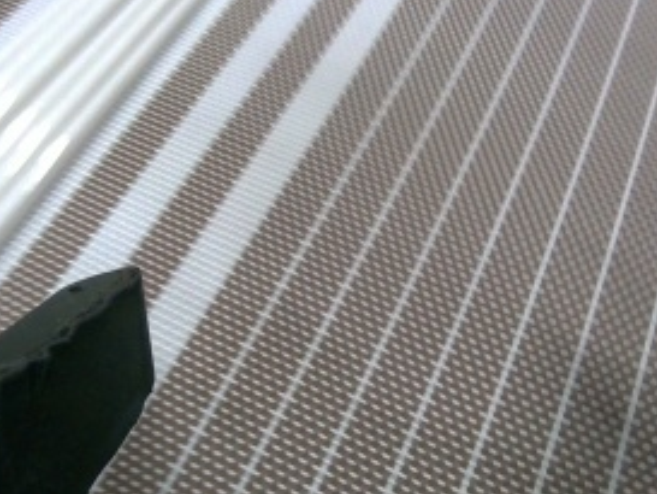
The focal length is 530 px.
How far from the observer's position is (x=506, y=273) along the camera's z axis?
115mm

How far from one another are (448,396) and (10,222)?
0.107m

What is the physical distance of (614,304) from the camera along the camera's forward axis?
0.361ft

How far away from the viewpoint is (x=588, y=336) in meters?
0.107

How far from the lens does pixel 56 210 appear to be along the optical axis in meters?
0.128

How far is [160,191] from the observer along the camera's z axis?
0.129 m

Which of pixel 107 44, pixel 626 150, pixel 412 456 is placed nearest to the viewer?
pixel 412 456

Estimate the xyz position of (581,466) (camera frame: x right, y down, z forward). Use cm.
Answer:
(4.8, 4.2, 9.6)

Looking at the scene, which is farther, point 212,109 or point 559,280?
point 212,109

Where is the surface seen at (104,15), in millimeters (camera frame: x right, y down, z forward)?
(-63, -65, 152)

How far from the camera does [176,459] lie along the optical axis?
0.102m

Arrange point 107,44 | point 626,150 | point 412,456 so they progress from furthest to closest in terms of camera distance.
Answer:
point 107,44 > point 626,150 > point 412,456

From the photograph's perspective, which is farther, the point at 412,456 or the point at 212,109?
the point at 212,109

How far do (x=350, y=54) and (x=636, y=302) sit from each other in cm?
9.6

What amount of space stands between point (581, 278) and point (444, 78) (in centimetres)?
6.4

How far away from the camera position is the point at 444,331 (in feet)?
0.360

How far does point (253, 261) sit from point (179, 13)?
0.270ft

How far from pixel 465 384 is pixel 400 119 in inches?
2.69

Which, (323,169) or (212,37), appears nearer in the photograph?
(323,169)

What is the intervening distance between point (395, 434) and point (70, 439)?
0.059m

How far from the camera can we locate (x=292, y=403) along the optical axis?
105 millimetres

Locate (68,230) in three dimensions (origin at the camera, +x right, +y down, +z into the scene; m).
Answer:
(-0.061, -0.004, 0.126)

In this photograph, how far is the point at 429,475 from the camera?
0.097 metres
